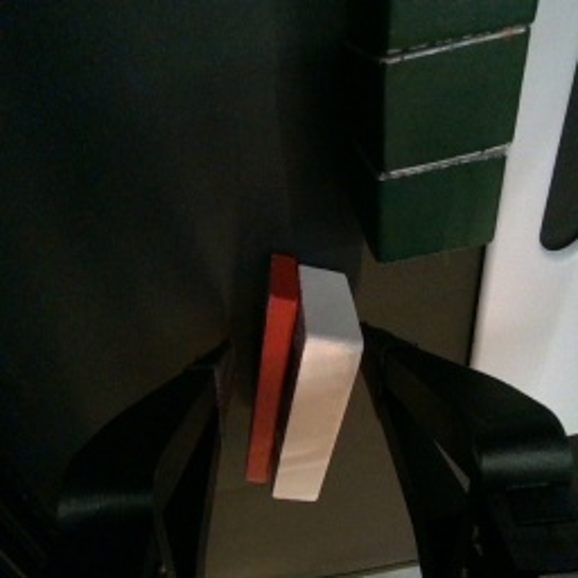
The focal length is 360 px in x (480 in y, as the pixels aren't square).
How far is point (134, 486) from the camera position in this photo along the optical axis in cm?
6.9

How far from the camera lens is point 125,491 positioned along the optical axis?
0.227ft

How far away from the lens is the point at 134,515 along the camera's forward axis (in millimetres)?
69

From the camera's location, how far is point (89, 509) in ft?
0.225

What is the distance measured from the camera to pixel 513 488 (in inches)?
2.85

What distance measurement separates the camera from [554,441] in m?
0.073

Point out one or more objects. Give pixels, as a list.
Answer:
- salmon sushi [308, 378]
